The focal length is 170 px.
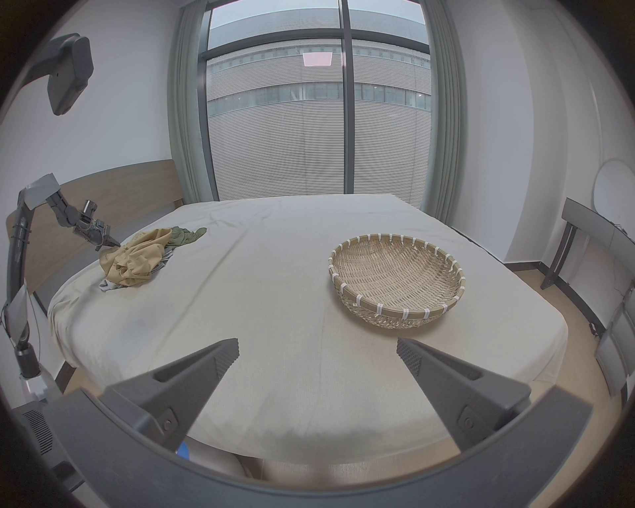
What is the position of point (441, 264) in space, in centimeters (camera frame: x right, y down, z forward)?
(28.5, 2.3, 33.8)

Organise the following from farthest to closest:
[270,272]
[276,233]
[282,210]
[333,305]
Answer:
1. [282,210]
2. [276,233]
3. [270,272]
4. [333,305]

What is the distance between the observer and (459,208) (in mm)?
1397

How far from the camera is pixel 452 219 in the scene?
1507 mm

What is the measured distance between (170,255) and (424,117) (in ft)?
7.18

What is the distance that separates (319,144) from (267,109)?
24.62 inches

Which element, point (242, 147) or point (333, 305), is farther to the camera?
point (242, 147)

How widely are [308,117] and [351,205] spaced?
1.09 metres

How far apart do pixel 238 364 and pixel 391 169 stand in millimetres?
1821

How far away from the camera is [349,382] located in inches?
7.87

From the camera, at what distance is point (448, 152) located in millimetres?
1200

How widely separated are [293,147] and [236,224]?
3.789 feet

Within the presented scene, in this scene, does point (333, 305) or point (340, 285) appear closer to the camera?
point (340, 285)

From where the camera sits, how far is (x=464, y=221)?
53.31 inches

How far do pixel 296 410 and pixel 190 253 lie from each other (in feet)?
2.04

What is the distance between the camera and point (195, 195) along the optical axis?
1438 millimetres

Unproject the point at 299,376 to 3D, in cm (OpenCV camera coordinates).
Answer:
(-2.5, 17.3, 21.1)

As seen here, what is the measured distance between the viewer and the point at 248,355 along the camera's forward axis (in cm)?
24.0

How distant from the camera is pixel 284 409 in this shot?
0.560ft

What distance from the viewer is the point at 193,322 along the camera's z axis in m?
0.29

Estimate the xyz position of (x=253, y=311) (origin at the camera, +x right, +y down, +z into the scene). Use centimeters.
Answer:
(-12.8, 11.4, 32.5)

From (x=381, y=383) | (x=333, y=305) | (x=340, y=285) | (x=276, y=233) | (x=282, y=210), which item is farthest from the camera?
(x=282, y=210)

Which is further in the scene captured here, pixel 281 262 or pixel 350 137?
pixel 350 137
